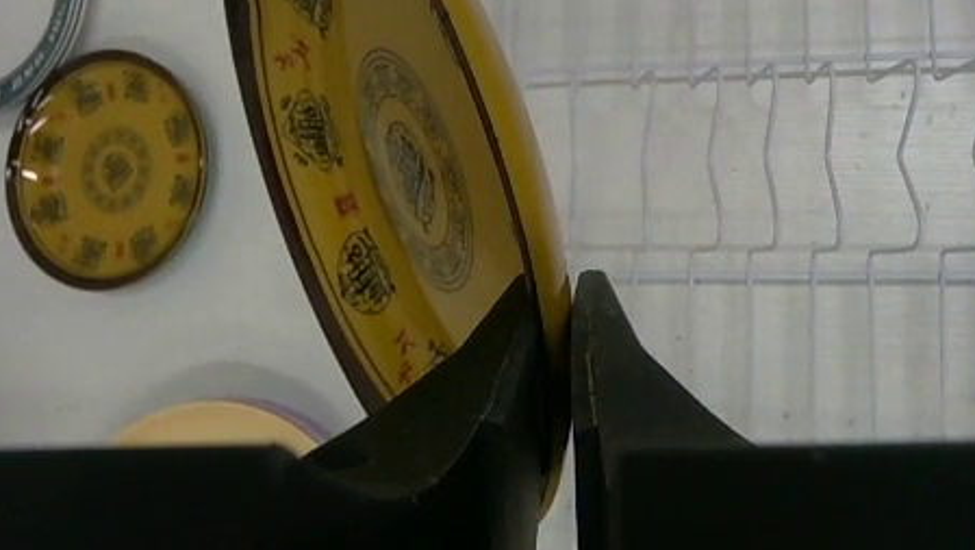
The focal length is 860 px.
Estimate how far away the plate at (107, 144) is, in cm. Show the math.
Real span ≈ 14.6 cm
Opposite edges: (54, 274), (158, 66)
Apparent span = sqrt((158 - 54)^2 + (274 - 66)^2) = 233 px
Depth = focal length * real span / apparent span = 860 * 14.6 / 233 = 53.9 cm
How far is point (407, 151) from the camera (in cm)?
18.8
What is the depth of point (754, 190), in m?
0.46
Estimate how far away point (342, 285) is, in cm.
22.1
